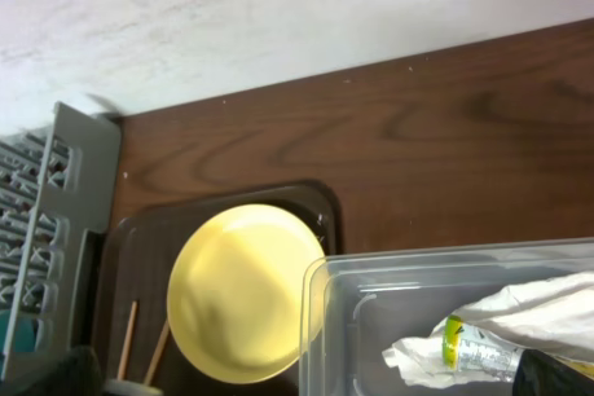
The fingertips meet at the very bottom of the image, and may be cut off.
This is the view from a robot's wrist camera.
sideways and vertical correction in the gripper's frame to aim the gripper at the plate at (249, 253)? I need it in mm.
Left: 60 millimeters / down: 144 millimeters.
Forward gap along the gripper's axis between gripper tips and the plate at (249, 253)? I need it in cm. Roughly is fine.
34 centimeters.
